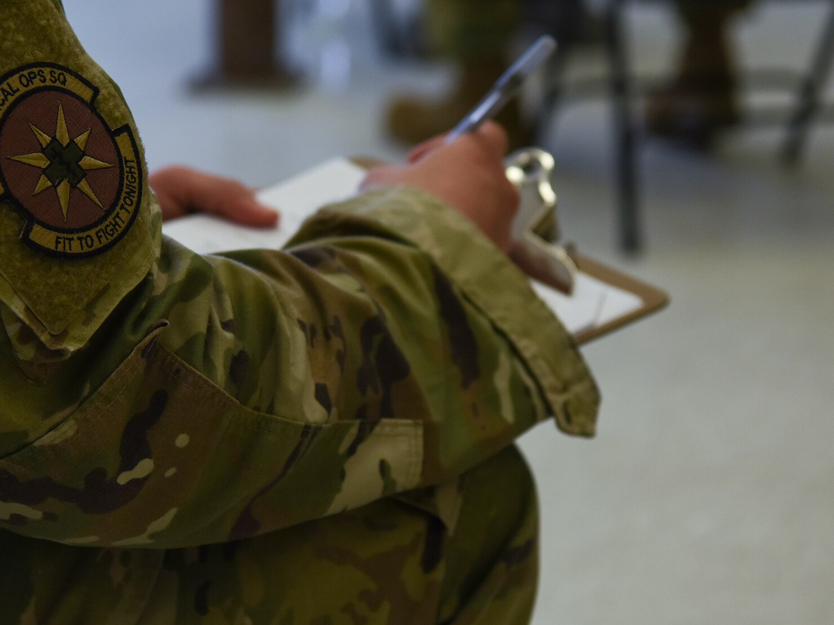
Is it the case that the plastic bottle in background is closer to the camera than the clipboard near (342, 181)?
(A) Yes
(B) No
B

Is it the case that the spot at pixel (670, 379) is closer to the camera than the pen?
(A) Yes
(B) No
B

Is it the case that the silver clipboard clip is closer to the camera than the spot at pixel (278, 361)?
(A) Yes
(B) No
B

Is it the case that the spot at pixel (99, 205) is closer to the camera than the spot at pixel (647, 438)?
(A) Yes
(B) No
A

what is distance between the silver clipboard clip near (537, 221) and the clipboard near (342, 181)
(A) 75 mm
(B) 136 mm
B

